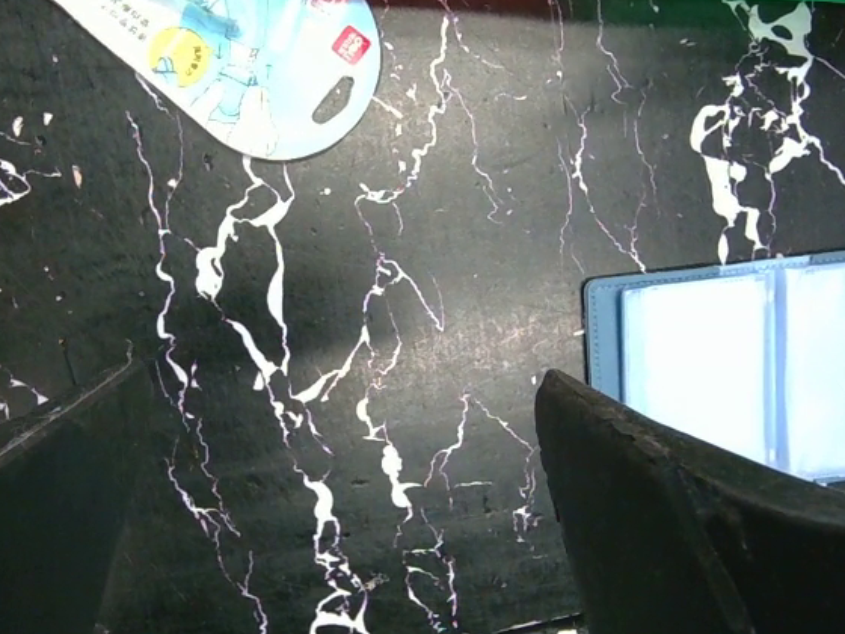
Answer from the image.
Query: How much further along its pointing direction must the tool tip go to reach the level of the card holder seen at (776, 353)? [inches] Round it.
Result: 3 inches
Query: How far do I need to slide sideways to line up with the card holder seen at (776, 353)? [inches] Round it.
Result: right by 7 inches
